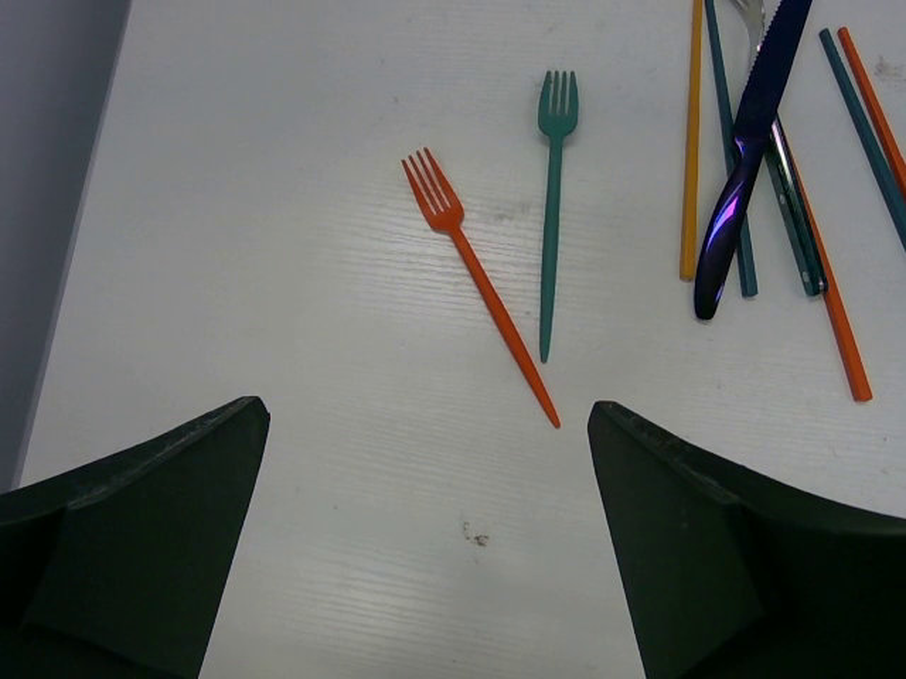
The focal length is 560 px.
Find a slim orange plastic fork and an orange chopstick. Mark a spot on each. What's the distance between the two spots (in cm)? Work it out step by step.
Slim orange plastic fork: pixel (474, 276), depth: about 31.8 cm
Orange chopstick: pixel (692, 142), depth: about 31.8 cm
Difference across the image: about 14.9 cm
Depth difference = 31.8 - 31.8 = 0.0 cm
Total distance = sqrt(difference across the image^2 + depth difference^2) = sqrt(14.9^2 + 0.0^2) = 14.9 cm
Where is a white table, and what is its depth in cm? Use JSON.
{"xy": [285, 212], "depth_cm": 33.7}
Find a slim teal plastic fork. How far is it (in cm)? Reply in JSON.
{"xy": [551, 212], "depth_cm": 31.9}
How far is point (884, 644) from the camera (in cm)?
5.4
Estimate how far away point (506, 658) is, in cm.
29.2
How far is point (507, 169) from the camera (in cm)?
32.8
